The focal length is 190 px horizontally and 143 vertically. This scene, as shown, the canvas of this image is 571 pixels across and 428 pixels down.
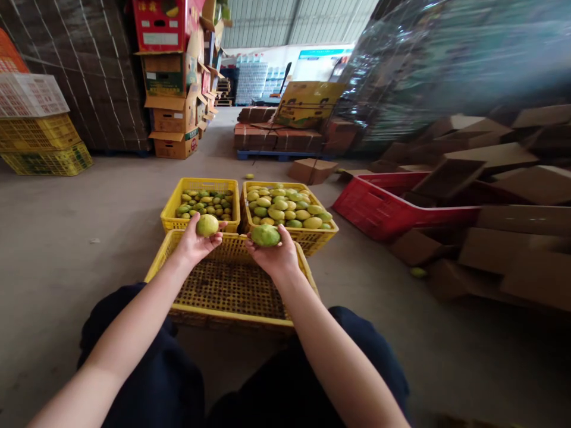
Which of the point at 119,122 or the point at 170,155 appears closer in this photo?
the point at 119,122

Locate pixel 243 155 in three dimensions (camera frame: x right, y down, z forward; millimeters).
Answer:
(-388, -789, 1918)

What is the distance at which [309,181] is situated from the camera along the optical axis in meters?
1.847

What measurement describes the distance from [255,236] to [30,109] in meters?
1.856

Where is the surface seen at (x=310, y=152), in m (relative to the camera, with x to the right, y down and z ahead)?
(0.231, -0.852, 2.277)

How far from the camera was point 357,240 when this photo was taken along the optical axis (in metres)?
1.400

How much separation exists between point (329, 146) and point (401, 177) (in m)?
0.926

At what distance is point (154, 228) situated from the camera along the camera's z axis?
0.913 meters

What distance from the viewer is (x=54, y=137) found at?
33.58 inches

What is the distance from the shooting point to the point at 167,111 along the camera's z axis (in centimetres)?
141.8

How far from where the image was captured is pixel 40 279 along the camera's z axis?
1.514 ft

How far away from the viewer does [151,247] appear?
810 mm

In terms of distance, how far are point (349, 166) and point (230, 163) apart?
129.6 cm

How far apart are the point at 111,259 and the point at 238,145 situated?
5.759 ft

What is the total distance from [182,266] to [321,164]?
1.732 metres

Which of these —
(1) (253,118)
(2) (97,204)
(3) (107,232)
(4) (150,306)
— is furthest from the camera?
(1) (253,118)

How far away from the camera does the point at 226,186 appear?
3.683 ft

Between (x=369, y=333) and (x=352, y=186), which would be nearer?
(x=369, y=333)

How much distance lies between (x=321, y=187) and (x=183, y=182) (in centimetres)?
122.9

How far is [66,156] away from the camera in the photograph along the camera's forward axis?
3.234 ft

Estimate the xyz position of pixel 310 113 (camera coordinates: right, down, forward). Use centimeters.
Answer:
(22.2, -135.6, 218.3)

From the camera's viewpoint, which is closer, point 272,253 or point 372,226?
point 272,253

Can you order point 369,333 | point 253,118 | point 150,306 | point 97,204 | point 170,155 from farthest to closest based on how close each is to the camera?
1. point 253,118
2. point 170,155
3. point 97,204
4. point 369,333
5. point 150,306
